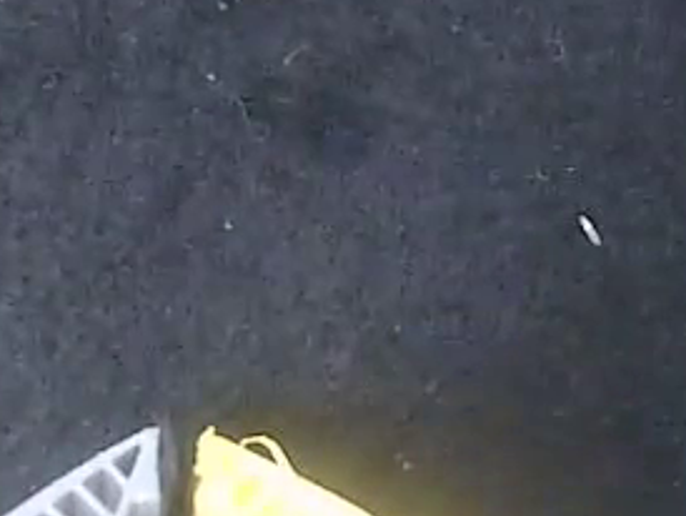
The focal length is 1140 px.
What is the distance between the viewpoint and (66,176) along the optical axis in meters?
0.135

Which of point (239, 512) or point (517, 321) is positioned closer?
point (239, 512)

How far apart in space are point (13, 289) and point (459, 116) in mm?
58

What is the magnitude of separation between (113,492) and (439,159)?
0.188 feet

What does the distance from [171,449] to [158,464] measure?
0.046ft

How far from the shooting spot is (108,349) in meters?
0.135

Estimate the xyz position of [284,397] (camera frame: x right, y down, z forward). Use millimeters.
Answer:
(-7, 17, 137)

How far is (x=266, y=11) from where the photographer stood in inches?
5.52

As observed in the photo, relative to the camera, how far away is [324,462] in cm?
13.7

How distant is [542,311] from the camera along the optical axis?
14.3 centimetres

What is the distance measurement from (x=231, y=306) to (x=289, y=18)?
0.119 ft

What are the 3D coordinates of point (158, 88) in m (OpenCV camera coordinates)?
(-0.022, -0.021, 0.138)

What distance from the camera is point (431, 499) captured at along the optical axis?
0.455 ft

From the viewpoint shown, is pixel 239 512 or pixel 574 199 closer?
pixel 239 512

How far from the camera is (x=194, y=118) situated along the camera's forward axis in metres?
0.138

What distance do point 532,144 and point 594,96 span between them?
0.034 feet

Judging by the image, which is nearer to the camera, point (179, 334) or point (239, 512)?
point (239, 512)

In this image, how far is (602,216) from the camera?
0.144 metres

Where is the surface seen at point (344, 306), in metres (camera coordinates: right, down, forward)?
(0.000, 0.006, 0.139)

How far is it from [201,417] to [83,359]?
0.016 meters

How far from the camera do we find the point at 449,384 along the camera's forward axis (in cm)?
14.0
